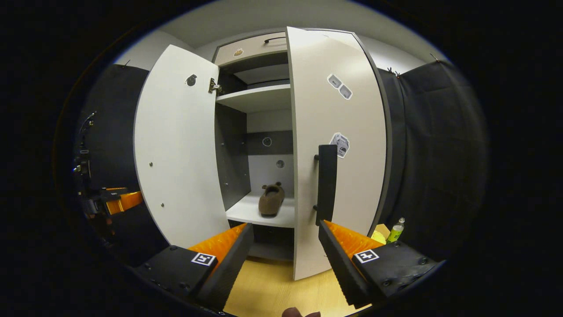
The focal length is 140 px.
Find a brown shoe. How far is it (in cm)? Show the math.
Pixel: (270, 201)
Edges: (261, 196), (282, 201)
Apparent size = √((282 - 261)² + (201 - 196)²) = 22 px
Physical size ≈ 7.6 cm
Depth = focal length × physical size / apparent size = 140 × 7.6 / 22 = 48.4 cm
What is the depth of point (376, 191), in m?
0.311
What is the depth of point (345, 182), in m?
0.299
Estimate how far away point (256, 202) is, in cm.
56.1
